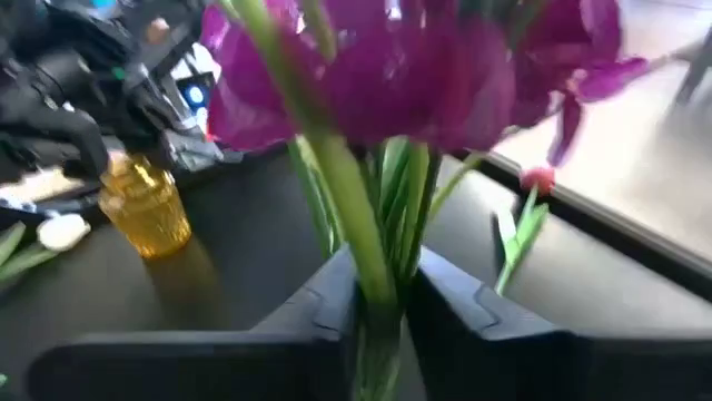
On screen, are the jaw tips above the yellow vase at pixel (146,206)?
No.
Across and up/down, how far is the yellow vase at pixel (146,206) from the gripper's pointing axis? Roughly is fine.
Go 9 inches to the left and 3 inches down.
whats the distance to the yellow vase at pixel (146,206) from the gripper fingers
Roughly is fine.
Close to 14 inches.
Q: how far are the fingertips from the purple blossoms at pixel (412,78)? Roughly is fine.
I estimate 2 inches.
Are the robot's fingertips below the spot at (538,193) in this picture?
Yes.
